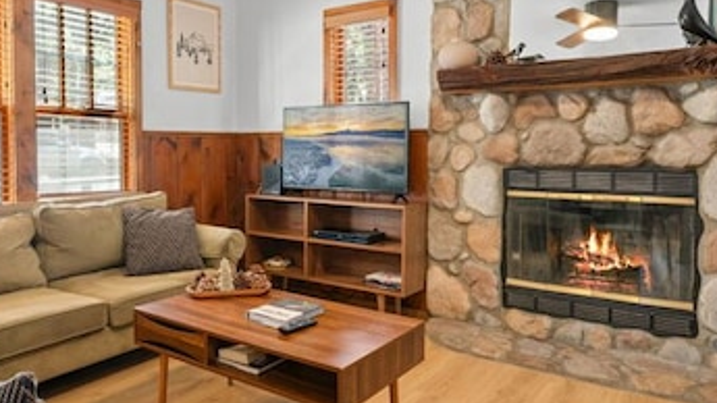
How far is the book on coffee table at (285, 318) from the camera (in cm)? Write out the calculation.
Endpoints: (246, 313), (324, 313)
Actual size: about 31.0 cm
Size in the image = 324 - 246 = 78 px
Focal length: about 570 px
Distance from the camera = focal length * actual size / size in the image = 570 * 31.0 / 78 = 226.5 cm
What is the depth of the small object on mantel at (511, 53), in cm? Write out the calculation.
Endpoints: (485, 60), (544, 56)
Actual size: about 34.0 cm
Size in the image = sqrt((544 - 485)^2 + (60 - 56)^2) = 59 px
Distance from the camera = focal length * actual size / size in the image = 570 * 34.0 / 59 = 328.5 cm
